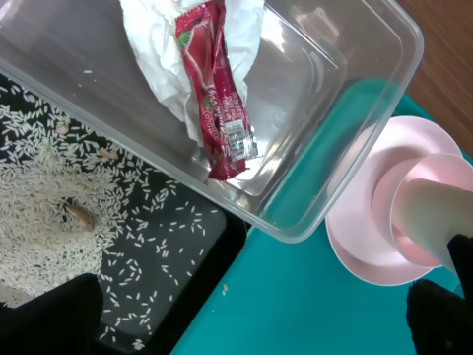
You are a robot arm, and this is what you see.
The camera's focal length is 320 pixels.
1. What lateral offset separates the red sauce packet @ (201, 23) from the gripper's fingertips? (in cm)
left: 4.2 centimetres
2. How far ahead of the fingertips is the red sauce packet @ (201, 23), measured along the gripper's pointing direction? (in cm)
20.0 centimetres
3. The red sauce packet @ (201, 23) - up or down from the tool axis in the wrist image?
up
